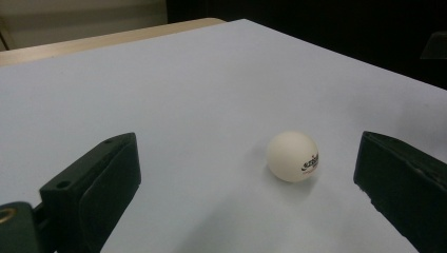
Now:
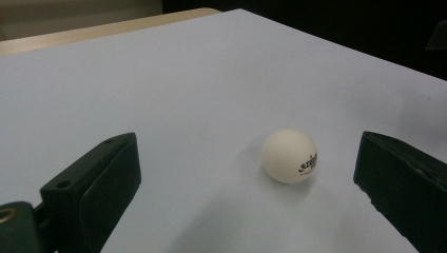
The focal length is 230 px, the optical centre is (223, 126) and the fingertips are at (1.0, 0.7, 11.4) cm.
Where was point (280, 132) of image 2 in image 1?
[284, 134]
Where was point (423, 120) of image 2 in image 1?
[421, 126]
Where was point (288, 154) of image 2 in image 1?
[291, 154]
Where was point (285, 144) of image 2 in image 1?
[288, 145]
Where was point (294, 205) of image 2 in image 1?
[297, 203]
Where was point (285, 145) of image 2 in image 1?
[288, 146]
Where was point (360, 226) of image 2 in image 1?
[359, 223]
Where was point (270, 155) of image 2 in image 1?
[274, 155]
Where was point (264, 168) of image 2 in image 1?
[269, 168]
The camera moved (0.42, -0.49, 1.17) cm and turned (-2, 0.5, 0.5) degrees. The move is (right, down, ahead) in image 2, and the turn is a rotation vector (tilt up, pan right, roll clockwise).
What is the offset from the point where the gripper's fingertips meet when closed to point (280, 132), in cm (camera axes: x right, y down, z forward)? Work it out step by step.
Match in image 1: (284, 134)
Lens distortion: small
Corrected for the turn = (284, 134) rotated by (2, -0.5, -0.5) degrees = (282, 125)
Shift in y = 125 - 132 = -7 px, too small to triangulate
Depth ≈ 16.3 cm
Right of the camera = (x - centre x) · depth / focal length = (280 - 223) · 16.3 / 230 = 4.0 cm
Down from the camera = (y - centre y) · depth / focal length = (132 - 126) · 16.3 / 230 = 0.4 cm
Offset = (right, down, depth) - fingertips = (4.0, 0.4, 16.3) - (1.0, 0.7, 11.4) = (3.0, -0.3, 4.9) cm
Would closing now pinch that exact spot? no
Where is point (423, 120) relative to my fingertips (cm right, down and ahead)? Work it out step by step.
Match in image 1: (421, 126)
Lens distortion: small
Corrected for the turn = (421, 126) rotated by (2, -0.5, -0.5) degrees = (418, 116)
Shift in x = 418 - 423 = -5 px, too small to triangulate
Depth ≈ 26.3 cm
Right of the camera ≈ 23.1 cm
Down from the camera ≈ -0.7 cm
Offset = (right, down, depth) - fingertips = (23.1, -0.7, 26.3) - (1.0, 0.7, 11.4) = (22.1, -1.4, 14.9) cm
Would closing now pinch that exact spot? no
